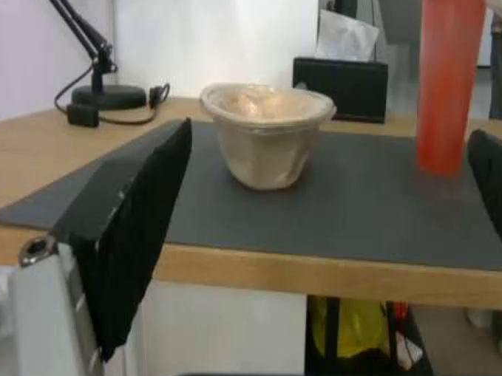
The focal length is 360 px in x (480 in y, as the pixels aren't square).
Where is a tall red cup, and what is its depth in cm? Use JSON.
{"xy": [449, 74], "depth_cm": 42.9}
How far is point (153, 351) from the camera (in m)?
1.060
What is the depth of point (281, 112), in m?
0.491
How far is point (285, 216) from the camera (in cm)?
33.8
